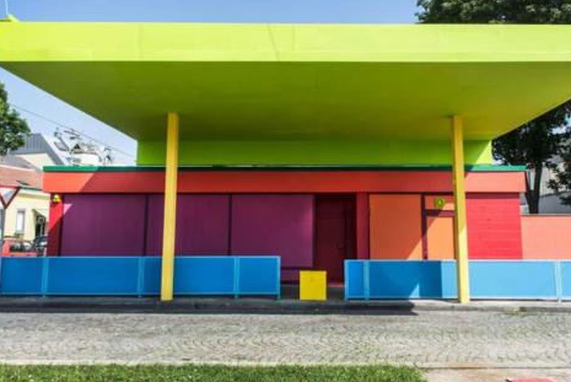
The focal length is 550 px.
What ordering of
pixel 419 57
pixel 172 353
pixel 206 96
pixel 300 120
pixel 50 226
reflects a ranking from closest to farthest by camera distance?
pixel 172 353 → pixel 419 57 → pixel 206 96 → pixel 300 120 → pixel 50 226

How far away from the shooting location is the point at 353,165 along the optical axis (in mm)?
16697

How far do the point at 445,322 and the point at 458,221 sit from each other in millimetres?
3058

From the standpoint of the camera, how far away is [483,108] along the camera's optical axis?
12.7 meters

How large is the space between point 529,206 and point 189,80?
21.2 metres

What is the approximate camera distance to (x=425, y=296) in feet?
41.6

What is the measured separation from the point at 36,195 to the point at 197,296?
31209 mm

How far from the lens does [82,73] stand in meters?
10.2

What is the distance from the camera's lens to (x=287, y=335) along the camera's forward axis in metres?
9.04

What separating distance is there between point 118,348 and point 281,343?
7.76ft

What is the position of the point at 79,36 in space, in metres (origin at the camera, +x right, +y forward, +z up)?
(-3.60, 9.60, 2.71)

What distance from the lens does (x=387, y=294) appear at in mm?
12514

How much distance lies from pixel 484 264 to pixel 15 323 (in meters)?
9.78

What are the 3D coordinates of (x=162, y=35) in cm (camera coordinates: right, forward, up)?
(-216, 962, 275)

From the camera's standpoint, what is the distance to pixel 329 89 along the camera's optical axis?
11.1 metres

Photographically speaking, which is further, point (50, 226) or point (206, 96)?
point (50, 226)

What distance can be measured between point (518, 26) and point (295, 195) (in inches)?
341

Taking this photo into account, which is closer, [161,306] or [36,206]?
[161,306]

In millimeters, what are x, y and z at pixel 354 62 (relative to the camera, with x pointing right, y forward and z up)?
(1213, 9511, 2271)

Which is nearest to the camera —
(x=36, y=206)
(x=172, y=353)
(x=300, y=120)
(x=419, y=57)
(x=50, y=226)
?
(x=172, y=353)

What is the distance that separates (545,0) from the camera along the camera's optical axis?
69.5 feet

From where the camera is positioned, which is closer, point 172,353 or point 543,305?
point 172,353

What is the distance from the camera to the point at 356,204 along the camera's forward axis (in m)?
16.4
